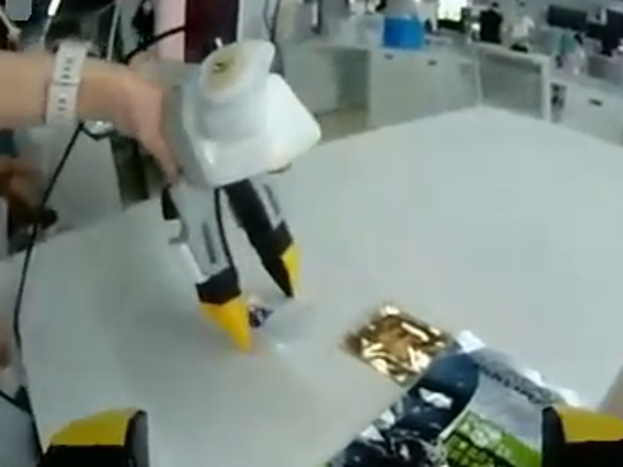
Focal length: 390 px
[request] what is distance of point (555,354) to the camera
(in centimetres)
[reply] 25.6 cm
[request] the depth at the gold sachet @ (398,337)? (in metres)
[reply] 0.292 m
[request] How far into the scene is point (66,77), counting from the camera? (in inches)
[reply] 7.7 in
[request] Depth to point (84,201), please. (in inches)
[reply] 60.1 in
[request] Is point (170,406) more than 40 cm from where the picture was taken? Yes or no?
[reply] No
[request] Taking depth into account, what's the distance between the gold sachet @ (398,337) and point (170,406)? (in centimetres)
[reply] 17.8 cm
